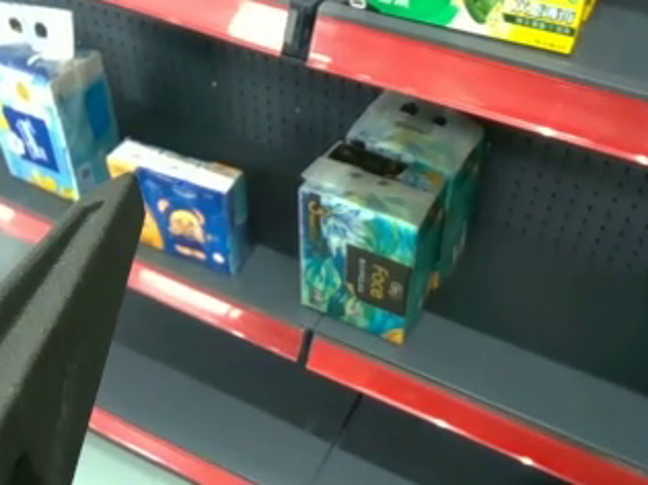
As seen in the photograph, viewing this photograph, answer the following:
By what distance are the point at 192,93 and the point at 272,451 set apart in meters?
0.560

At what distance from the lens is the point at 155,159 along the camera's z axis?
0.774 meters

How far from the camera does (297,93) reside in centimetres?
93.1

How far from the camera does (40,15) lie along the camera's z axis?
799 mm

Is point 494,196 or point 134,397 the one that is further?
point 134,397

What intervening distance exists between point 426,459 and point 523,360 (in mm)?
363

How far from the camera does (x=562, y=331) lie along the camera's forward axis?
0.801 metres

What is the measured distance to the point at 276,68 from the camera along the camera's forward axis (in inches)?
36.30

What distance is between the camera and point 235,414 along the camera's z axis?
3.573 feet

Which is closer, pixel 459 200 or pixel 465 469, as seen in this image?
pixel 459 200

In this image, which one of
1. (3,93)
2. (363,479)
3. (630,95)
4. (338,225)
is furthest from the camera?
(363,479)

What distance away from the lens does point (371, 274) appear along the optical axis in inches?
28.10

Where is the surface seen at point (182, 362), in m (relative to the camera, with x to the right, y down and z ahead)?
(-0.235, 0.203, 1.155)

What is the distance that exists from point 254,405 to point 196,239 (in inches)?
15.83

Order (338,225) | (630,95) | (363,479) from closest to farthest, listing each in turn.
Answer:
1. (630,95)
2. (338,225)
3. (363,479)

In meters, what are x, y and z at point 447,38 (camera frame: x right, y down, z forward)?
(0.092, -0.150, 0.487)

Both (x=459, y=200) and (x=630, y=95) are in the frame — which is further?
(x=459, y=200)

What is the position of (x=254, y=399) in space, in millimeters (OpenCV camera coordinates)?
(-109, 257, 1111)

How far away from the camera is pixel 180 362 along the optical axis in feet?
3.789

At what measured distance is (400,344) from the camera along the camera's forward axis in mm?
771

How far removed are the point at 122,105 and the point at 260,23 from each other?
24.02 inches

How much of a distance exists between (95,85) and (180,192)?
0.202 metres

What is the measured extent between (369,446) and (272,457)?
15.3 centimetres
